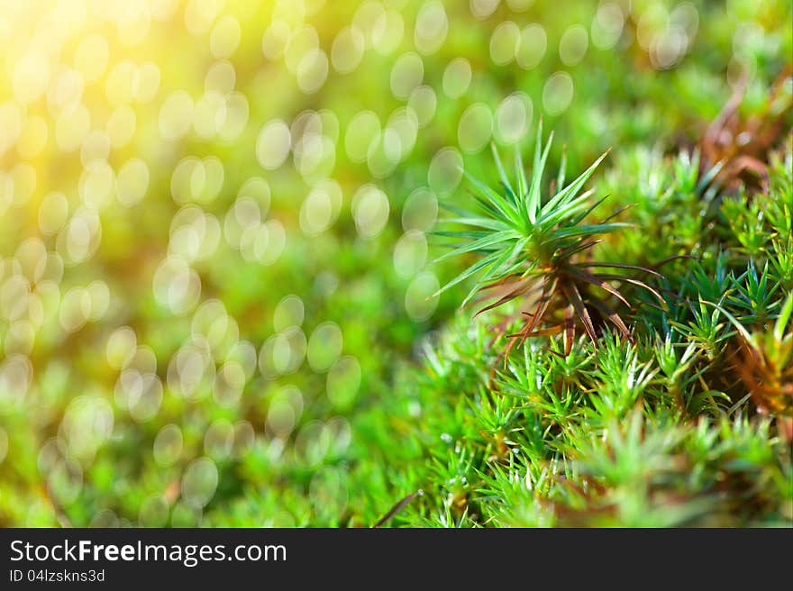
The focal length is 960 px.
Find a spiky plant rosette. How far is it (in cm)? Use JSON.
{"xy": [542, 252], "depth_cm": 10.6}
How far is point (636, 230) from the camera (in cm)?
12.0
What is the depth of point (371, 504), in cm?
12.0
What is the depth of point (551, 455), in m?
0.103
